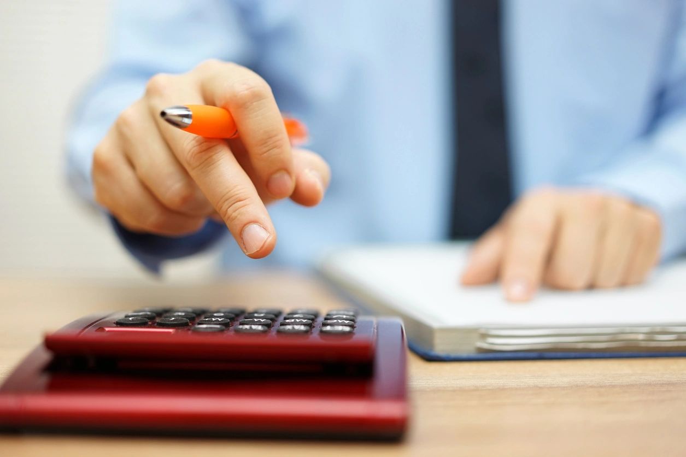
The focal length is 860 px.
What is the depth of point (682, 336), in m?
0.354
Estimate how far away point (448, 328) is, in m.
0.345
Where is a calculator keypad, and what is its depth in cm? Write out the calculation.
Pixel: (244, 321)
Endpoints: (118, 319), (355, 323)
Apparent size = sqrt((355 - 118)^2 + (323 - 319)^2) = 237 px
Physical size ≈ 8.9 cm
Distance from the camera = focal length * physical size / apparent size = 860 * 8.9 / 237 = 32.3 cm
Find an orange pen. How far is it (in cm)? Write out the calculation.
Pixel: (220, 123)
Endpoints: (160, 115), (306, 132)
Apparent size = sqrt((306 - 160)^2 + (132 - 115)^2) = 147 px
Physical size ≈ 5.6 cm
Distance from the camera = focal length * physical size / apparent size = 860 * 5.6 / 147 = 32.8 cm
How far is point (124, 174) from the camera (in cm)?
39.4
